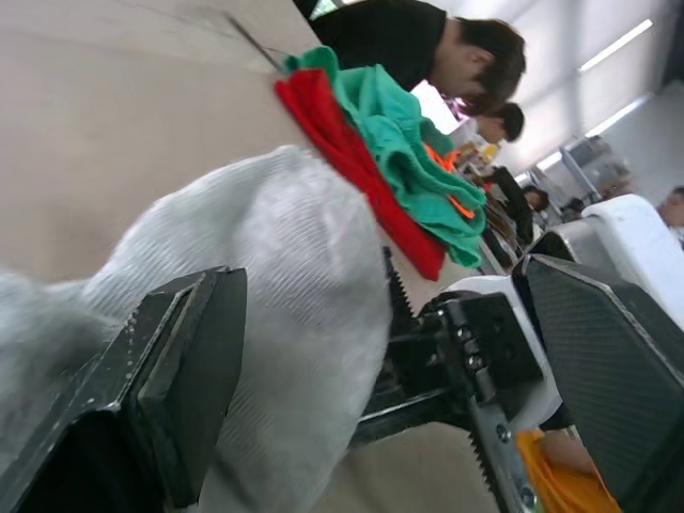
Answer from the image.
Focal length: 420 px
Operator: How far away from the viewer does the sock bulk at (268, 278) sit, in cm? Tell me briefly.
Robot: Roughly 10.9 cm from the viewpoint.
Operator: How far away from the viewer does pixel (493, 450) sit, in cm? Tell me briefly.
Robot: Roughly 13.0 cm from the viewpoint.
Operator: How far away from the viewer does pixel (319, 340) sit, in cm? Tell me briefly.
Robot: Roughly 11.2 cm from the viewpoint.
